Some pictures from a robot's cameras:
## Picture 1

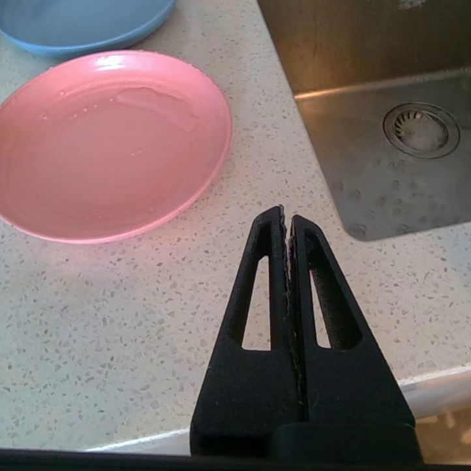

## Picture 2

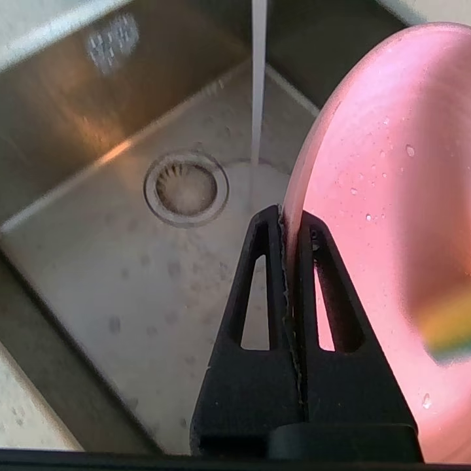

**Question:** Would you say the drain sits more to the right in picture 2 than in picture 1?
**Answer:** no

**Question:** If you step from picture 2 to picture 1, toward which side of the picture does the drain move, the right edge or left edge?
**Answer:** right edge

